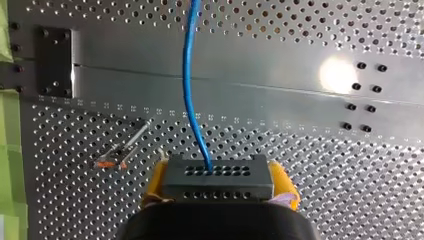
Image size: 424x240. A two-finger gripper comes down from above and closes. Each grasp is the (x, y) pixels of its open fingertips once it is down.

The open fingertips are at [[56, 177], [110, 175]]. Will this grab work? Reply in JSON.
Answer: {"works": false, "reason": "misses"}

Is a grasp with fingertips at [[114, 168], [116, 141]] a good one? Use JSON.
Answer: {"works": true}

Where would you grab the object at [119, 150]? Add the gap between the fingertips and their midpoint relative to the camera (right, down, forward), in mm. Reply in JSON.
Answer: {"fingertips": [[106, 137], [126, 170]], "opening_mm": 43, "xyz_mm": [-108, 29, 338]}

